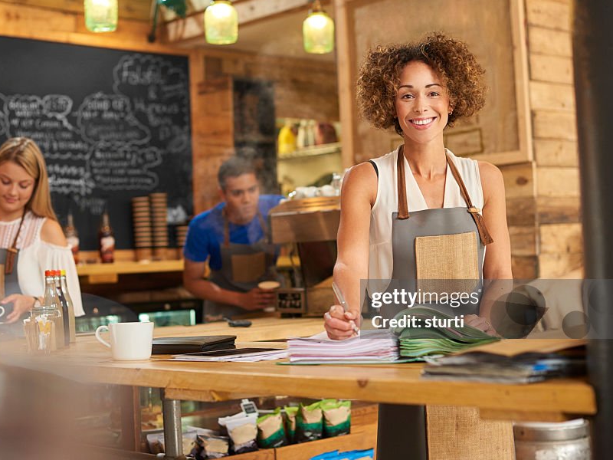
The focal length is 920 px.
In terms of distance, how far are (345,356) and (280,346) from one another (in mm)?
529

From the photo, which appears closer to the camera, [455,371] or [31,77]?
[455,371]

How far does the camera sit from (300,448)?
10.7 feet

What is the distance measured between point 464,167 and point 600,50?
1.10 meters

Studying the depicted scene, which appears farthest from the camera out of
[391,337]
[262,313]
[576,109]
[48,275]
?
[262,313]

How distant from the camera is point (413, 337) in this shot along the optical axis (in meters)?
1.60

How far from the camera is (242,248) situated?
16.4ft

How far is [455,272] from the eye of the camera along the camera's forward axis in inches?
89.7

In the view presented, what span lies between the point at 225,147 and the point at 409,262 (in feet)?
17.7

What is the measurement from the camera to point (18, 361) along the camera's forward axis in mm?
1569

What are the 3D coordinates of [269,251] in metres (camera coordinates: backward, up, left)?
(-4.97, -0.12, 0.20)

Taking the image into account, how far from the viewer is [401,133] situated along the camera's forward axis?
240 cm

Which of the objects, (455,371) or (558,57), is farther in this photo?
(558,57)

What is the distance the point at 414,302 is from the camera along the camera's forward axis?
184 cm

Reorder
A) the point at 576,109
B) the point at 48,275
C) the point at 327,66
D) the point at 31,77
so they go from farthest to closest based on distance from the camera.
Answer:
the point at 327,66 > the point at 31,77 > the point at 48,275 > the point at 576,109

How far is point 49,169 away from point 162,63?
1335 mm

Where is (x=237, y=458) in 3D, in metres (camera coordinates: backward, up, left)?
(-3.05, -0.76, 0.23)

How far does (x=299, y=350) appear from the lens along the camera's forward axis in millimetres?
1666

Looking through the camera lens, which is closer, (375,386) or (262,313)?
(375,386)

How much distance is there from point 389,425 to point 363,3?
12.3 feet

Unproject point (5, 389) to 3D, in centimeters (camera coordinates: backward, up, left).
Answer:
(-114, -20, 38)

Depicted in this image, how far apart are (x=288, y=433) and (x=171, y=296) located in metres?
3.95

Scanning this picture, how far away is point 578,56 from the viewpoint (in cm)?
127
